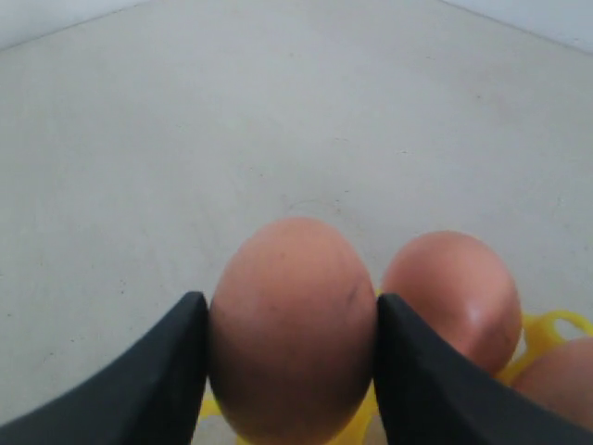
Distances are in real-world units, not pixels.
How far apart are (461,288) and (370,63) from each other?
28.6 cm

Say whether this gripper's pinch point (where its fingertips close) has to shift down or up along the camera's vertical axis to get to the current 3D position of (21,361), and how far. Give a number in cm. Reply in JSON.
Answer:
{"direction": "down", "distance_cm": 4.1}

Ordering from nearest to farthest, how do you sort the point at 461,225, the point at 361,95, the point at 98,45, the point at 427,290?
the point at 427,290 < the point at 461,225 < the point at 361,95 < the point at 98,45

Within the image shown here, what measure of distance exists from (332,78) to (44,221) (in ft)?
0.77

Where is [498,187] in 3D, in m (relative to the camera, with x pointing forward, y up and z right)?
(0.257, 0.009, 0.114)

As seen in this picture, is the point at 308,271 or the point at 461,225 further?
the point at 461,225

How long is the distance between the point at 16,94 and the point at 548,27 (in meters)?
0.46

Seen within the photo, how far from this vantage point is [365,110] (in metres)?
0.33

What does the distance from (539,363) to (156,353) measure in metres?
0.11

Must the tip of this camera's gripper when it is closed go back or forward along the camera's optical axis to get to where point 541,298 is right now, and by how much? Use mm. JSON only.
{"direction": "forward", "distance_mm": 83}

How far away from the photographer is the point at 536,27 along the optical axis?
0.36m

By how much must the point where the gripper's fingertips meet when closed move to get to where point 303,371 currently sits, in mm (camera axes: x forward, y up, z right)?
(-24, -3, 2)

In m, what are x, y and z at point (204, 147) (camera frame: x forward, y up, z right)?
(0.324, 0.039, -0.064)

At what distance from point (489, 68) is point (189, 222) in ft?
0.84

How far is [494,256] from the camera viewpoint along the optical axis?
0.461 ft

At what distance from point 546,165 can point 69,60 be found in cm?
44.5

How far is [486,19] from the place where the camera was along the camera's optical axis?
1.326ft

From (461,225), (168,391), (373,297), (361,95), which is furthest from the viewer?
(361,95)

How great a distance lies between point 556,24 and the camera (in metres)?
0.35

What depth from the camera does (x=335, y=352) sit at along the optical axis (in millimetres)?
97

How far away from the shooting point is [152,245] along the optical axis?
10.20 inches

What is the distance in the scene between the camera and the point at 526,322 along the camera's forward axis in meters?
0.20

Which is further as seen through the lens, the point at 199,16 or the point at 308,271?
the point at 199,16

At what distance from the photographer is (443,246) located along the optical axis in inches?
5.82

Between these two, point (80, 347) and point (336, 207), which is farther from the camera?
point (336, 207)

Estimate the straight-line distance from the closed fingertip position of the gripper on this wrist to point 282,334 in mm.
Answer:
24

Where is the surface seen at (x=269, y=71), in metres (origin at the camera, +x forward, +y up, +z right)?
(0.398, 0.114, -0.022)
